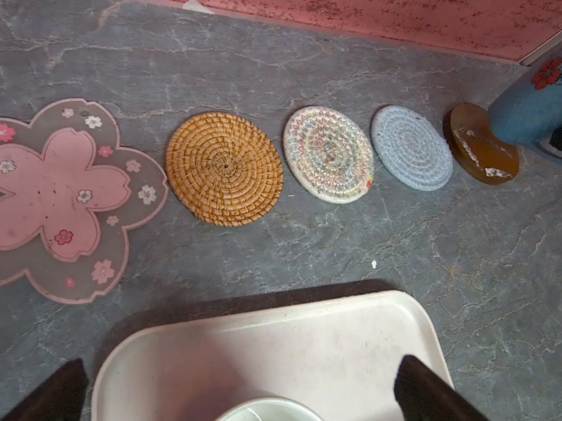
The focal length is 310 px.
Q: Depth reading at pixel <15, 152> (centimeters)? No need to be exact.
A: Looks like 21 centimeters.
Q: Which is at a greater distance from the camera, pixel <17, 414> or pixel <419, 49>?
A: The more distant is pixel <419, 49>.
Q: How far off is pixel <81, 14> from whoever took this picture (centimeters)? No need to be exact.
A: Roughly 27 centimeters from the viewpoint.
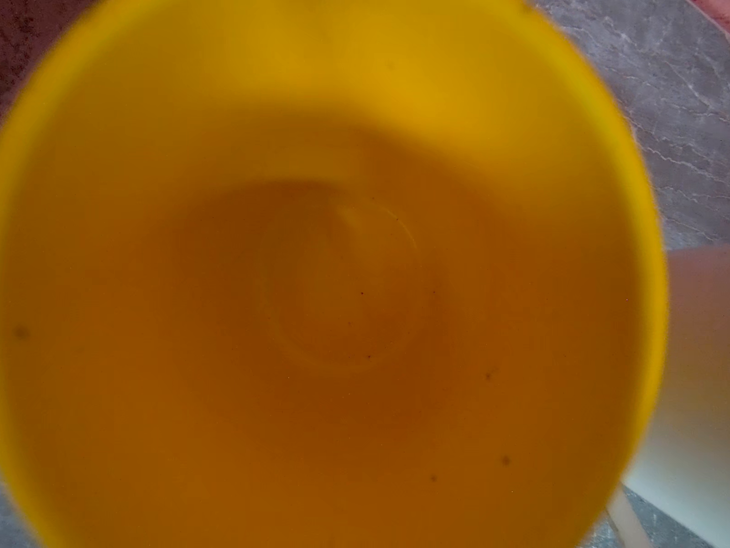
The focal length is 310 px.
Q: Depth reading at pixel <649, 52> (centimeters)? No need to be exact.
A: Looks like 19 centimeters.
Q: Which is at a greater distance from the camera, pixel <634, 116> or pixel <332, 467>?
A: The more distant is pixel <634, 116>.
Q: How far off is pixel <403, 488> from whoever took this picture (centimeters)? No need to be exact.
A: Roughly 7 centimeters from the viewpoint.
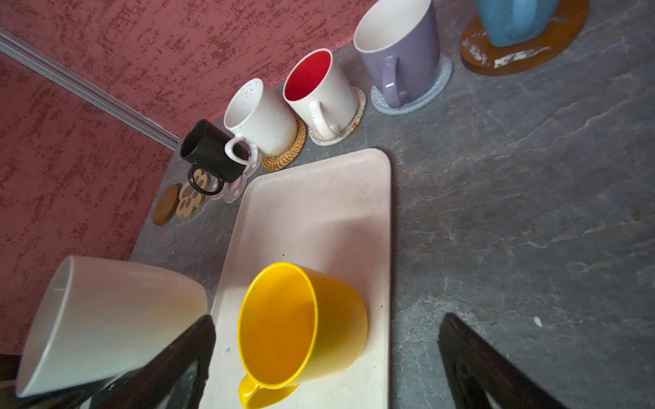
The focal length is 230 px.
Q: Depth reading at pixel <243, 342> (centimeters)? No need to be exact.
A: Looks like 19 centimeters.
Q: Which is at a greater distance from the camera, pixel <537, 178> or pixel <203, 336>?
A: The more distant is pixel <537, 178>.
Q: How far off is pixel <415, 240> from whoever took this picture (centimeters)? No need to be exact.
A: Roughly 24 centimeters from the viewpoint.
